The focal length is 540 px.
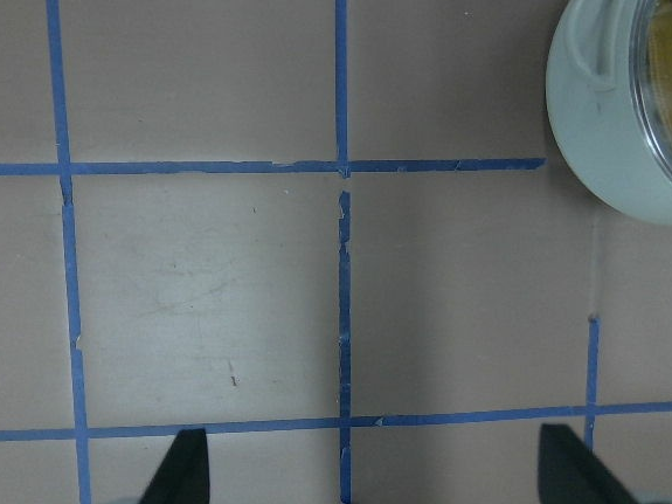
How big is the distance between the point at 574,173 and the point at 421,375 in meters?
0.233

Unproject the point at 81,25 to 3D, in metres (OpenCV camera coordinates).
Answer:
(-0.211, -0.188, 0.441)

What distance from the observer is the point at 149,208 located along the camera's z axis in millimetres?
467

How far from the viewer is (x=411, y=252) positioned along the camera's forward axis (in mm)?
493

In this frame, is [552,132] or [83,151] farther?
[552,132]

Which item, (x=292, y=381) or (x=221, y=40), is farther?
(x=292, y=381)

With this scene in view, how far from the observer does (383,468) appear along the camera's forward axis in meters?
0.521

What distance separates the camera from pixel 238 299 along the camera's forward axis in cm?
48.5

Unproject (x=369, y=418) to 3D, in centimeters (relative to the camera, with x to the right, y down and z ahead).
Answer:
(3.2, 15.6, 51.2)

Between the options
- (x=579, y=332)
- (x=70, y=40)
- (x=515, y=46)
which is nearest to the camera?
(x=70, y=40)

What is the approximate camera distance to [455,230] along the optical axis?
1.620 ft

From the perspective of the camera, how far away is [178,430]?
0.498 metres

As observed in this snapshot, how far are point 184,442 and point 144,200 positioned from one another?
0.365 metres

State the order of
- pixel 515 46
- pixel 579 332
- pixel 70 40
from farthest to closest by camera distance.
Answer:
pixel 579 332 > pixel 515 46 > pixel 70 40

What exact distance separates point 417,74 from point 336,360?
26.7 centimetres

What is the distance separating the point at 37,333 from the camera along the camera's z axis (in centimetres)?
47.4

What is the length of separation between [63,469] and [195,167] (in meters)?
0.302

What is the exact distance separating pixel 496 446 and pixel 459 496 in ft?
0.200

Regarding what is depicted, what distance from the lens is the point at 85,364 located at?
0.482 metres

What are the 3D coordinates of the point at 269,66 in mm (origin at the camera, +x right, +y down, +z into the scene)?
(-57, -159, 459)

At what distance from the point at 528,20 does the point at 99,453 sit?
0.547m

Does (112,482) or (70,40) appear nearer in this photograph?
(70,40)

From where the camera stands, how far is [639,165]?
38.8 cm
